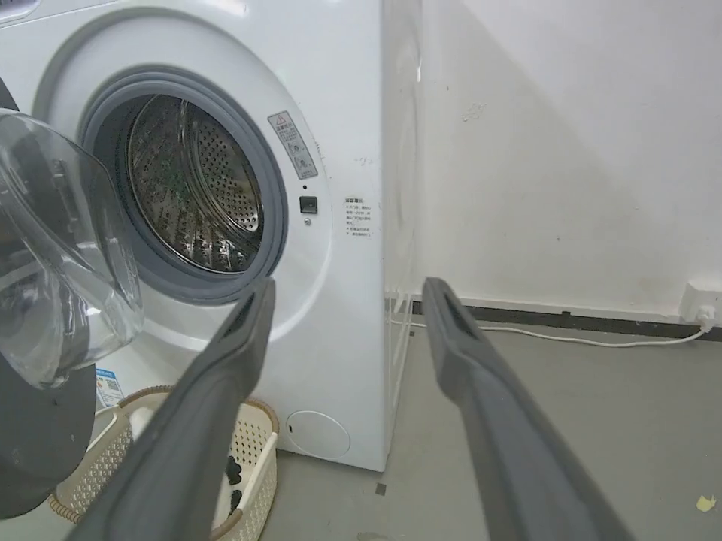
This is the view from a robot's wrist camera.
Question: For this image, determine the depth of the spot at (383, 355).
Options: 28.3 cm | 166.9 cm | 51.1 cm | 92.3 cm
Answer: 51.1 cm

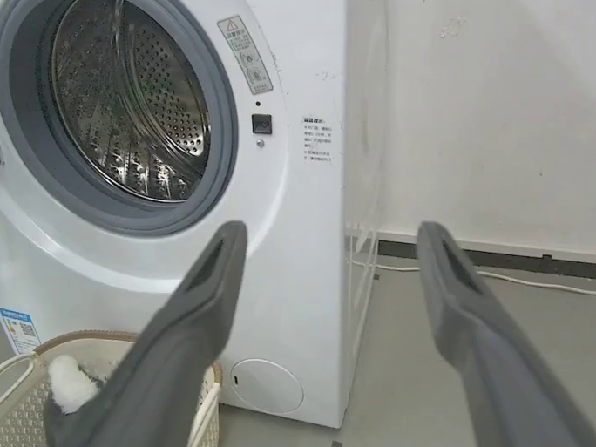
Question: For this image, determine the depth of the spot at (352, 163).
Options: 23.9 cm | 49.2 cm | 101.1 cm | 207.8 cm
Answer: 49.2 cm

